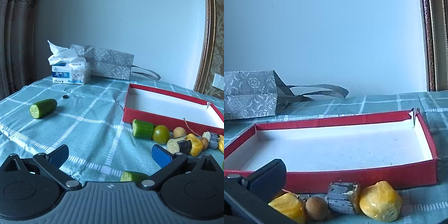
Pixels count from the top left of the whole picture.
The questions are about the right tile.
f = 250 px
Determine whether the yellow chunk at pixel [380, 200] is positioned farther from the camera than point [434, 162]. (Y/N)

N.

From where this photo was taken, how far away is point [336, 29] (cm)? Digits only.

83.6

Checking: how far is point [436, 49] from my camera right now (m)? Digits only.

0.704

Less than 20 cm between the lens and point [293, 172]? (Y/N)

N.

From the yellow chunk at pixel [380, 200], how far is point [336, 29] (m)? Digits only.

0.716

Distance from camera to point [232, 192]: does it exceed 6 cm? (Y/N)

Y.

